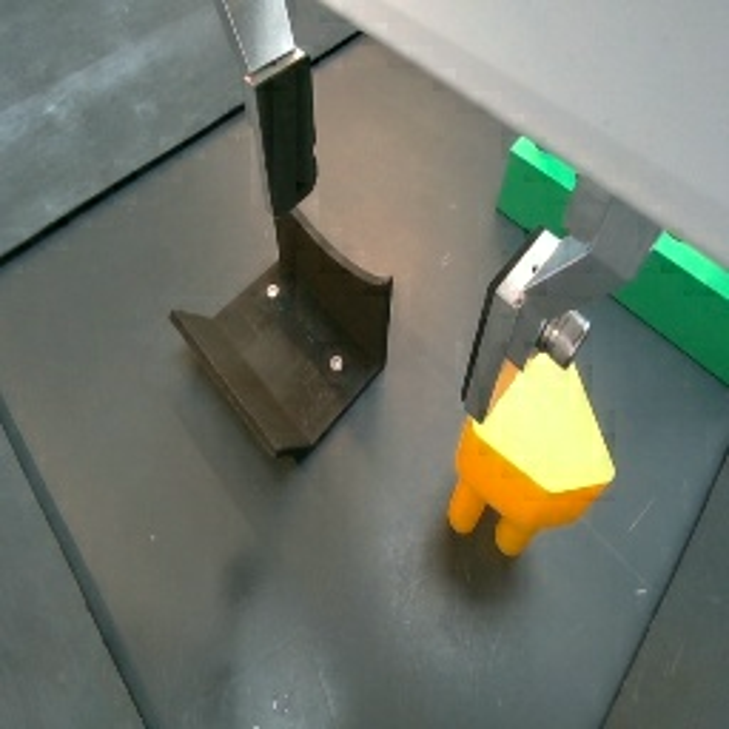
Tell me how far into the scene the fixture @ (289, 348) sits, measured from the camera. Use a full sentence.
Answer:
The fixture @ (289, 348) appears at a camera distance of 343mm.
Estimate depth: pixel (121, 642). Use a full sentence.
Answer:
Along the camera's viewing axis, pixel (121, 642) is 260mm out.
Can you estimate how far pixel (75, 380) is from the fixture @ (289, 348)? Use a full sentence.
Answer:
In the real scene, the fixture @ (289, 348) and pixel (75, 380) are separated by 165mm, point to point.
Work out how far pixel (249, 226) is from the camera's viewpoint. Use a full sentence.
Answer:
Pixel (249, 226) sits 411mm from the camera.
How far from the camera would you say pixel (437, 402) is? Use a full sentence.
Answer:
From where the picture was taken, pixel (437, 402) is about 331mm away.
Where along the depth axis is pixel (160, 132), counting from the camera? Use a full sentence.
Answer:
Measured from the camera, pixel (160, 132) is 448mm away.
